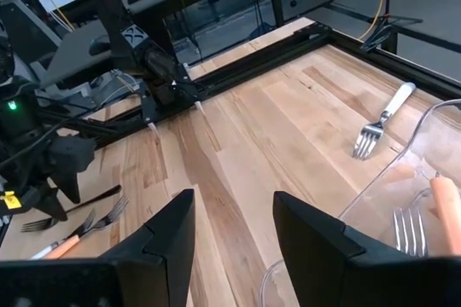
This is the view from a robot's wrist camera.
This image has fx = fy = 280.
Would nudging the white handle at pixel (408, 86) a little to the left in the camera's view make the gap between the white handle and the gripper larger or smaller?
Smaller.
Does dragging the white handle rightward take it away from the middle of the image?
Yes.
